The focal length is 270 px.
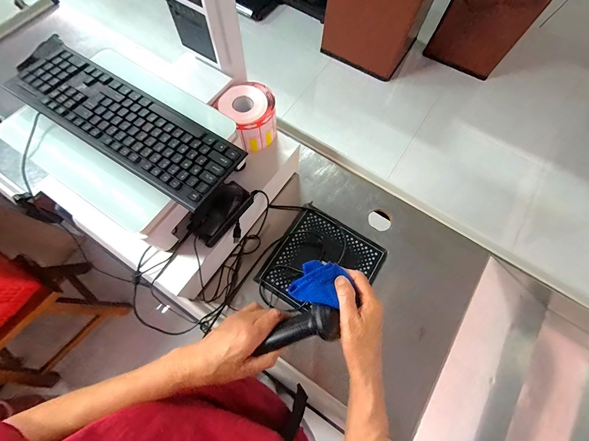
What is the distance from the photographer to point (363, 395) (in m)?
0.315

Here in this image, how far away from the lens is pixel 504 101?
1.757 meters

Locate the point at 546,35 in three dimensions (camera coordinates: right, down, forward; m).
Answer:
(1.434, -1.056, 1.535)

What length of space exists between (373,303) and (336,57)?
1.967m

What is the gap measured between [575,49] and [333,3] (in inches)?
54.93

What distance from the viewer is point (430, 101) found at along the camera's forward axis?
5.657 ft

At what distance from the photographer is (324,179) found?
2.377ft

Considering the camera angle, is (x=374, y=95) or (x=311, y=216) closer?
(x=311, y=216)

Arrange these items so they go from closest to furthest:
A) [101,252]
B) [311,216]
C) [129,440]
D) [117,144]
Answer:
1. [129,440]
2. [117,144]
3. [311,216]
4. [101,252]

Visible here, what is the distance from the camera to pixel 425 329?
609 mm

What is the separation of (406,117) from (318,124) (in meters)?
0.585

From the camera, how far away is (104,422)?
0.906 feet

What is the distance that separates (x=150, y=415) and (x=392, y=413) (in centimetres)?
49.0

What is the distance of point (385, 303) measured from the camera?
25.36 inches

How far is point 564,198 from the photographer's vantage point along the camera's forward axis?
73.95 inches

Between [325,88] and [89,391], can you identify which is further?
[325,88]

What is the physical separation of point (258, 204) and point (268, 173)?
71 millimetres

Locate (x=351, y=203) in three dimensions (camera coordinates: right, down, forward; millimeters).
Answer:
(150, -45, 709)

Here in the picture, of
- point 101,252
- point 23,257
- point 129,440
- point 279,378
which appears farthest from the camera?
point 101,252

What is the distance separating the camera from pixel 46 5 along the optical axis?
2.925 ft

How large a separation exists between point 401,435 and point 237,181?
0.614 metres

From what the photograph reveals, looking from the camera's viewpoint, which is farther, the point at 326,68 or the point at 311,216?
the point at 326,68

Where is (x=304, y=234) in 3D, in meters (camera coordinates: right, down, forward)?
(0.025, 0.034, 0.666)
